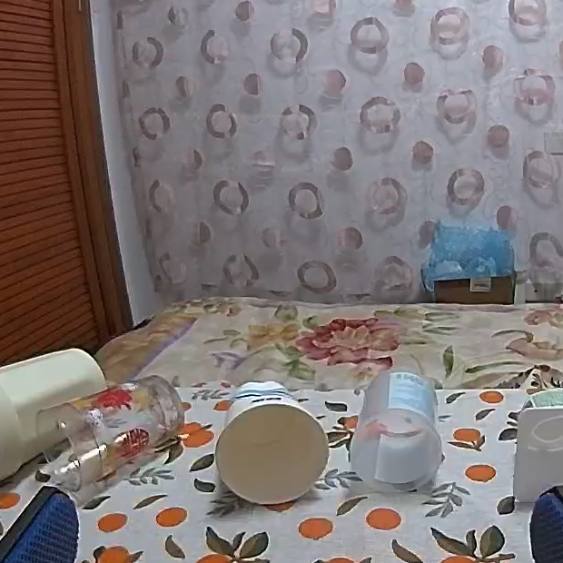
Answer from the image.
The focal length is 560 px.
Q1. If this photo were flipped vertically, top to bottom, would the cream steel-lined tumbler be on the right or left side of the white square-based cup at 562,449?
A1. Left

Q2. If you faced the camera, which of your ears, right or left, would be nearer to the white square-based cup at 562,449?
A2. Left

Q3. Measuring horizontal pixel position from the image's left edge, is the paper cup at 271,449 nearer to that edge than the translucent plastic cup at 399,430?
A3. Yes

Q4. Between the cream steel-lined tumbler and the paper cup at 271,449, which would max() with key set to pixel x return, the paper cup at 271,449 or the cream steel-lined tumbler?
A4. The paper cup

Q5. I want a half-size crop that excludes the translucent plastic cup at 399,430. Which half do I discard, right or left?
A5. Right

